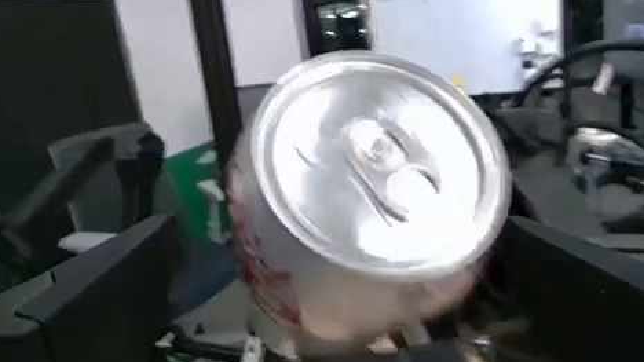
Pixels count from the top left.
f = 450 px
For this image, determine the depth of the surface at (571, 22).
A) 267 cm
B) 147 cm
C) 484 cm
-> A)
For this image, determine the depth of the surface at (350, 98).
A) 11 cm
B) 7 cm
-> A)
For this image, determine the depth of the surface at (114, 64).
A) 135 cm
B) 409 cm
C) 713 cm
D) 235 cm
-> D)
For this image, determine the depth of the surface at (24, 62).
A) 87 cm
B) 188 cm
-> B)
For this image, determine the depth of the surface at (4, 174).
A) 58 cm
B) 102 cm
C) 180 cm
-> C)
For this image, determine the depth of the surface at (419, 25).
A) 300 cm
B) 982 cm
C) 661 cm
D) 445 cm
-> A)
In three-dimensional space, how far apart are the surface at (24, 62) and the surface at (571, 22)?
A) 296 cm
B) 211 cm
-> A)
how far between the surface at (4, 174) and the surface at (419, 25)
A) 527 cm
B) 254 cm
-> B)
